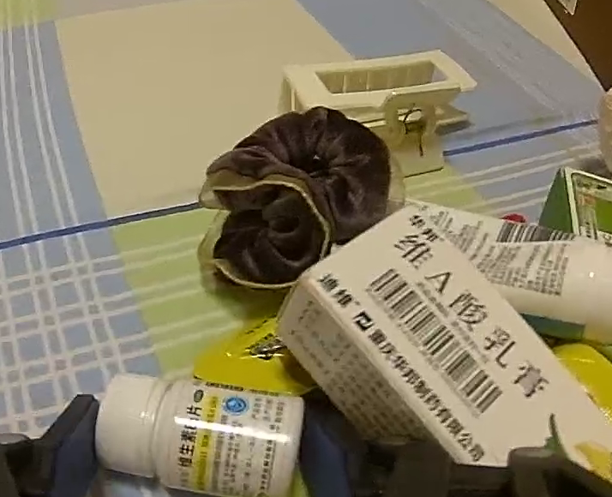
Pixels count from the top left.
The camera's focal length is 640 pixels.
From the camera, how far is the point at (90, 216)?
About 0.22 meters from the camera.
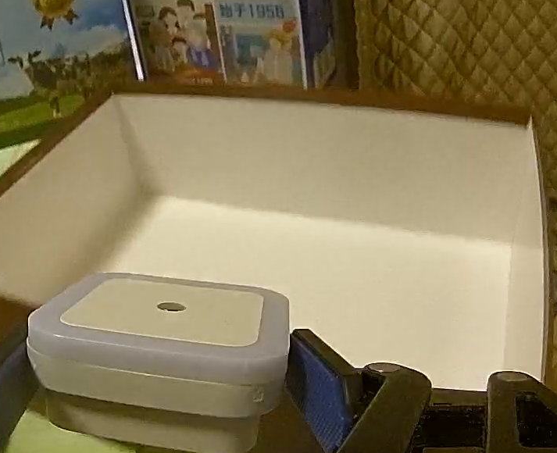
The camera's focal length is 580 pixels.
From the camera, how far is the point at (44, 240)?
About 0.41 meters from the camera.
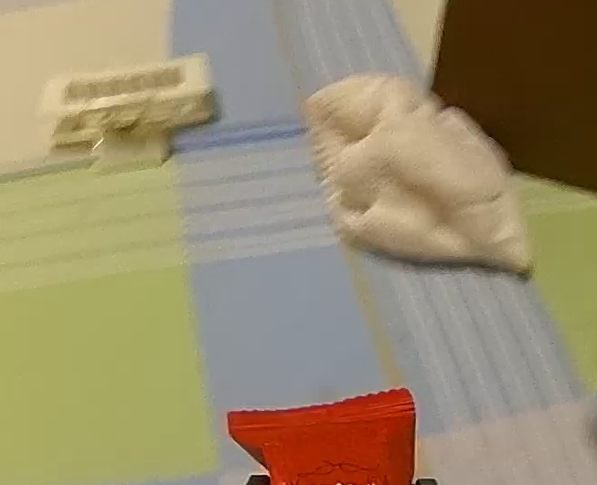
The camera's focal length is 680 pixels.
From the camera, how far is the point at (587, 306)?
About 0.28 meters from the camera.
